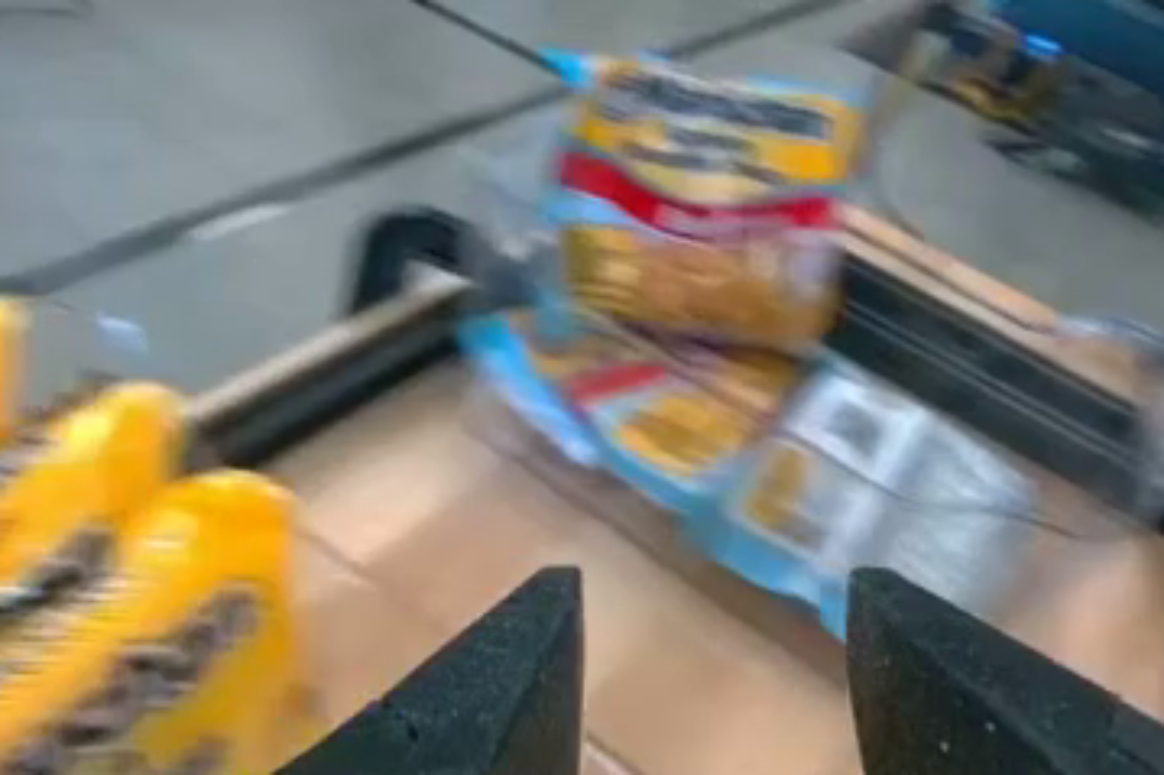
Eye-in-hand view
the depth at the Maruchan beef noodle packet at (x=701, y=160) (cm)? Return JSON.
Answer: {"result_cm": 40.5}
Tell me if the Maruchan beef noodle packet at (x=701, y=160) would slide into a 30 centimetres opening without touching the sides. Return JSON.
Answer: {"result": true}
